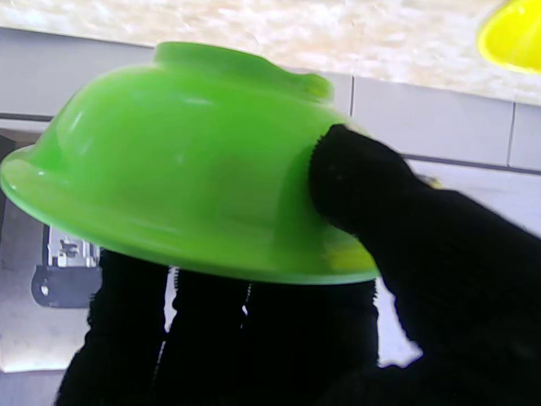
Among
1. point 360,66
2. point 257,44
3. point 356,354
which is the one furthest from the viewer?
point 360,66

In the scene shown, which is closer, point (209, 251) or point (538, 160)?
point (209, 251)

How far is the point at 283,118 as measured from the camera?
0.324 feet

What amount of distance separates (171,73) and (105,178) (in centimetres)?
4.0

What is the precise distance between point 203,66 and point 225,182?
0.045m

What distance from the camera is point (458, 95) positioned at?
43.3 centimetres

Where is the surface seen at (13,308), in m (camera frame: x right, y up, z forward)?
(-0.312, -0.128, 0.360)

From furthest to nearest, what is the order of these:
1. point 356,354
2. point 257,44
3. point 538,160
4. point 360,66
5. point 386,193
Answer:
point 538,160, point 360,66, point 257,44, point 356,354, point 386,193

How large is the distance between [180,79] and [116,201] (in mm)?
44

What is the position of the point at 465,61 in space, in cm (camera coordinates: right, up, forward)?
(20.1, 14.6, 32.1)

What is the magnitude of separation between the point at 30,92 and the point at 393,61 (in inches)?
16.71

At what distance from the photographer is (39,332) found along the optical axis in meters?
0.372

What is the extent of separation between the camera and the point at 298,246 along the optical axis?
0.294 feet

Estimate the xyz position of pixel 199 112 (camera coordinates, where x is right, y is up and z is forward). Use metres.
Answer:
(-0.021, 0.027, 0.092)

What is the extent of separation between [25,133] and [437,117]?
20.74 inches

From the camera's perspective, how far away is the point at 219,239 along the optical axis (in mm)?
85

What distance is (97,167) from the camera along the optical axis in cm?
8.8

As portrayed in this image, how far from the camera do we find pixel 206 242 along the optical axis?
0.084 metres

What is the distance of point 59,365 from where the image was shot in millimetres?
386

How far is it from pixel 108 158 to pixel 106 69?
34.4cm

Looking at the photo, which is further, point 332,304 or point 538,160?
point 538,160

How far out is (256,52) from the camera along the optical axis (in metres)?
0.354
